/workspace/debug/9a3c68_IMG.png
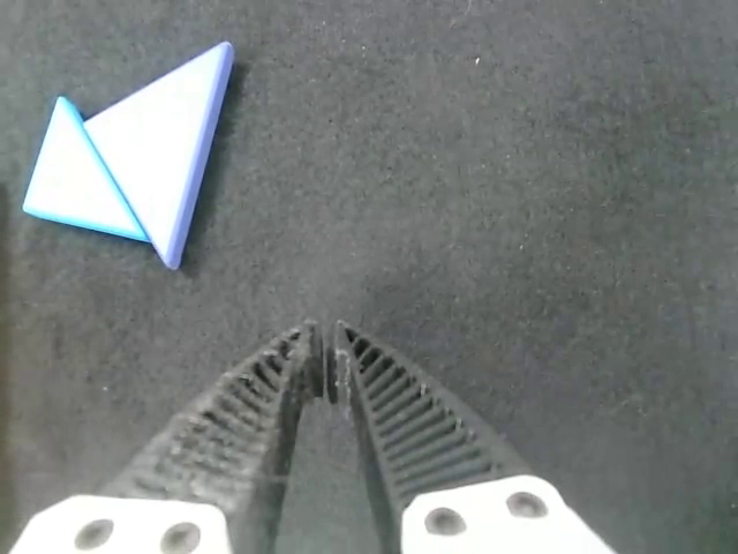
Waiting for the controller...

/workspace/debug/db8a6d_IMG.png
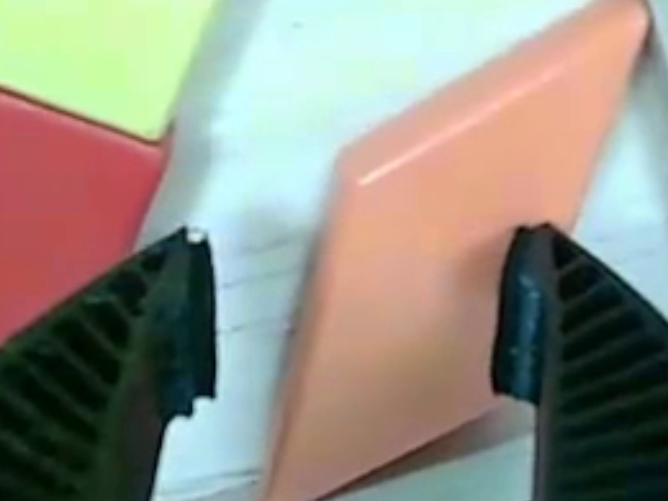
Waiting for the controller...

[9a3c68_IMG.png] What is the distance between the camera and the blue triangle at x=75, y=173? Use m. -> Around 0.146 metres.
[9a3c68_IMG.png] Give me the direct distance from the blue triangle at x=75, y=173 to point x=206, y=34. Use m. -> Around 0.059 metres.
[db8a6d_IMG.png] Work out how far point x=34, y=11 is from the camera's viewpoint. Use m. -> Around 0.115 metres.
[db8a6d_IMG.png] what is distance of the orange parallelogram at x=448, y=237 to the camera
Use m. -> Around 0.132 metres.
